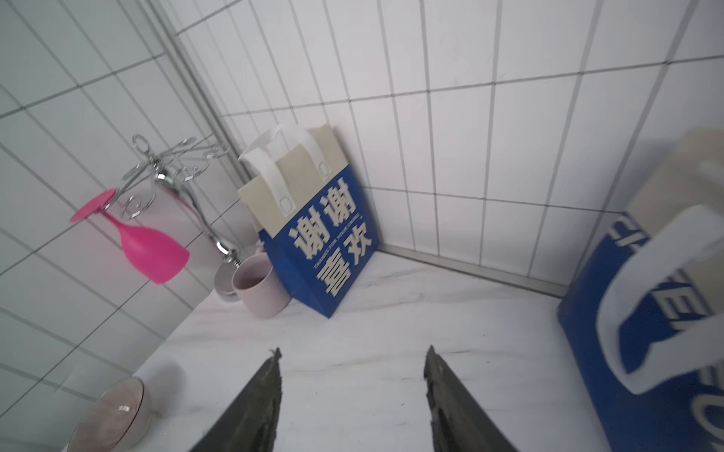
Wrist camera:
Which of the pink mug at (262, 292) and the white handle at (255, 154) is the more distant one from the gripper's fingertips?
The pink mug

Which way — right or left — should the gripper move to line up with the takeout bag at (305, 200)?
Left

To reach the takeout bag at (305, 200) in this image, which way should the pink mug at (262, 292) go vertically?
Up

